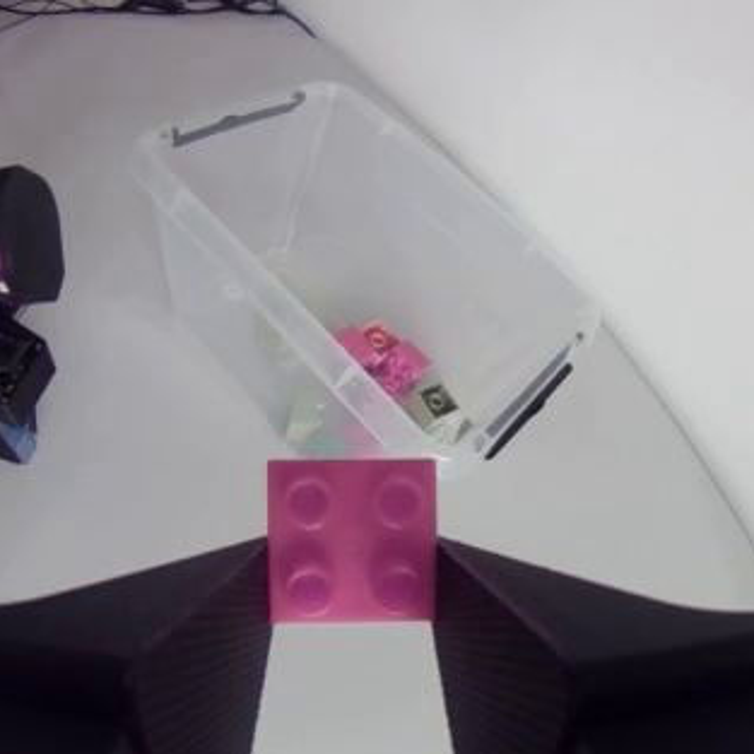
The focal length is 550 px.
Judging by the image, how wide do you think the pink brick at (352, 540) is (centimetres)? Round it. About 3 cm.
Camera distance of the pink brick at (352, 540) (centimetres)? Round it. About 10 cm.
